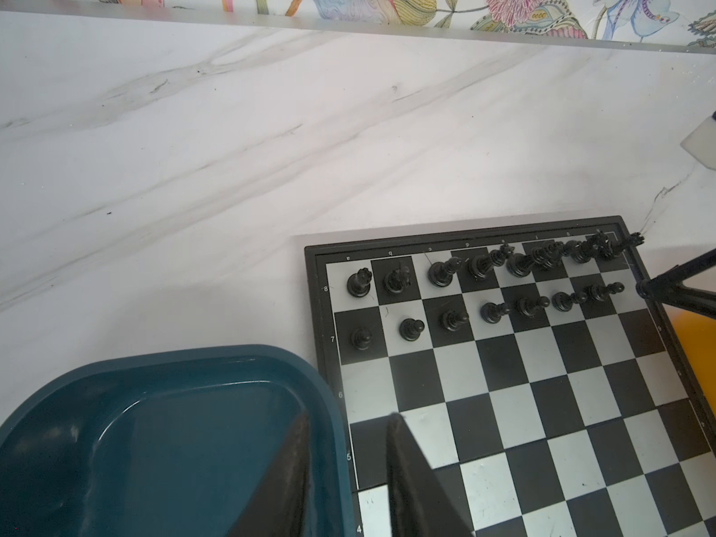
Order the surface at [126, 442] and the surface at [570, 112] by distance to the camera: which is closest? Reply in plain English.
Of the two, the surface at [126, 442] and the surface at [570, 112], the one nearest the camera is the surface at [126, 442].

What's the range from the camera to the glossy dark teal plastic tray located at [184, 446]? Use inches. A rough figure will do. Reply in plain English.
As far as I can tell, the glossy dark teal plastic tray located at [184, 446] is 8 in from the camera.

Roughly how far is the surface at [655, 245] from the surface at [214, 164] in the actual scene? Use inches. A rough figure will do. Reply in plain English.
Taking depth into account, the surface at [655, 245] and the surface at [214, 164] are 18 in apart.

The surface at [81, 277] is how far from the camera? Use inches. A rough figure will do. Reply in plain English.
Looking through the camera, the surface at [81, 277] is about 9 in away.

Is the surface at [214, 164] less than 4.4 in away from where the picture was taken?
Nope

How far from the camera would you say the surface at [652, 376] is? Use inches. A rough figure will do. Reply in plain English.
From the viewpoint of this photo, the surface at [652, 376] is 10 in away.

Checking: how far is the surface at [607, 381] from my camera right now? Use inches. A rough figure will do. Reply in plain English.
The distance between the lens and the surface at [607, 381] is 10 in.

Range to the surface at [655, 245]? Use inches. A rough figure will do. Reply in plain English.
From where the picture was taken, the surface at [655, 245] is about 13 in away.

